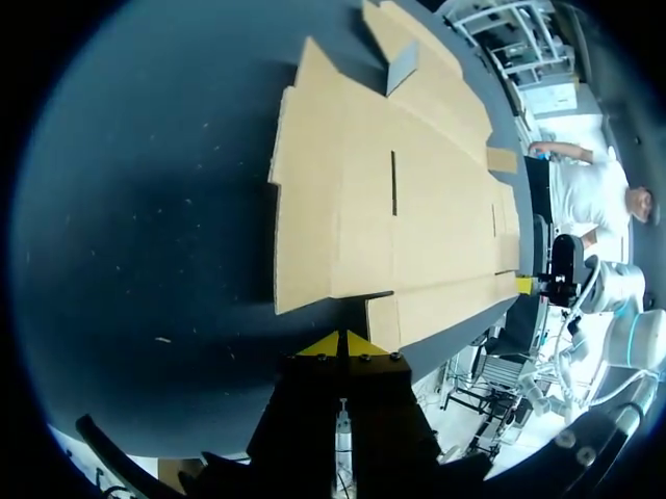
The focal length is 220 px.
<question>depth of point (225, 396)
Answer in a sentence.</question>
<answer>Point (225, 396) lies at roughly 79 millimeters from the camera.</answer>
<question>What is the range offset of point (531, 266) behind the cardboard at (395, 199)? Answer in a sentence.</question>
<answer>The depth of point (531, 266) minus the depth of the cardboard at (395, 199) comes out to 334 millimeters.</answer>
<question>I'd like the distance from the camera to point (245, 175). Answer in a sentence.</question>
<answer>The camera sees point (245, 175) at a depth of 84 millimeters.</answer>
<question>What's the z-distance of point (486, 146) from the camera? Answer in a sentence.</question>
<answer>The camera depth at point (486, 146) is 242 millimeters.</answer>
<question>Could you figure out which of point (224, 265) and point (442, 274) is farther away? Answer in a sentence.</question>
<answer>Looking at point (224, 265) and point (442, 274), the one further back is point (442, 274).</answer>
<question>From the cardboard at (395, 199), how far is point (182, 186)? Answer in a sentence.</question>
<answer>The distance separating the cardboard at (395, 199) and point (182, 186) is roughly 119 millimeters.</answer>
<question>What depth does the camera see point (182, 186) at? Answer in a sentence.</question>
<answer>The distance from the camera to point (182, 186) is 70 millimeters.</answer>
